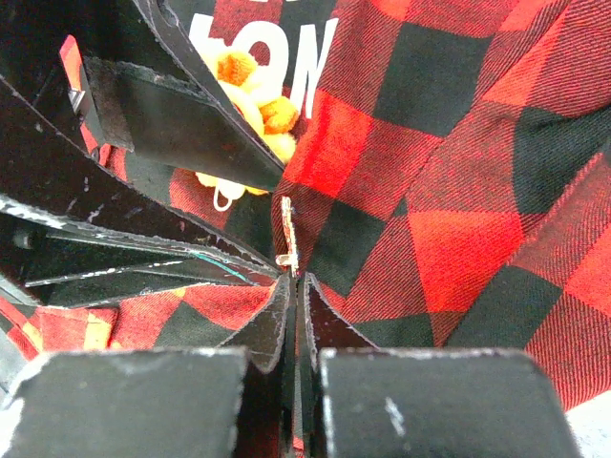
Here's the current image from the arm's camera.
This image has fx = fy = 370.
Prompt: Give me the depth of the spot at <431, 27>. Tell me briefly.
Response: That's 139 mm.

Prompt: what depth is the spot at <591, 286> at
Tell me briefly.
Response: That's 114 mm.

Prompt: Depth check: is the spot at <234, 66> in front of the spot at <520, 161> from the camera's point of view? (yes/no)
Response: No.

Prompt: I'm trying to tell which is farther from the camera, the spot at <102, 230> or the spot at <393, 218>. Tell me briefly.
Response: Looks like the spot at <393, 218>.

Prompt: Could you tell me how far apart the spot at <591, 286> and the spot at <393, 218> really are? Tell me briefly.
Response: They're about 67 mm apart.

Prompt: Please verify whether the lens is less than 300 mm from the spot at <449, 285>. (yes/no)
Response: Yes.

